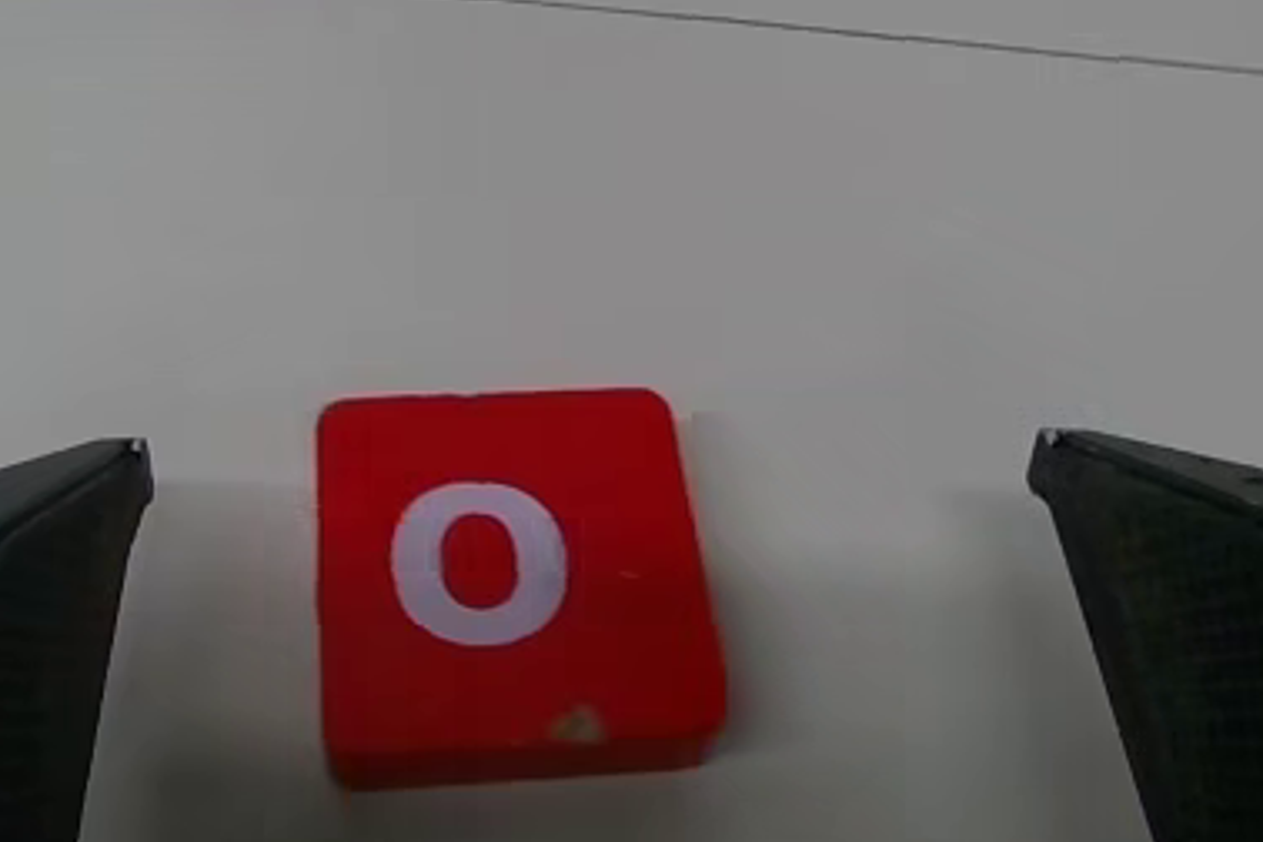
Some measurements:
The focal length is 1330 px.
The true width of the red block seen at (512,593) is 3.0 centimetres.
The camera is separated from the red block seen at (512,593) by 10.2 centimetres.
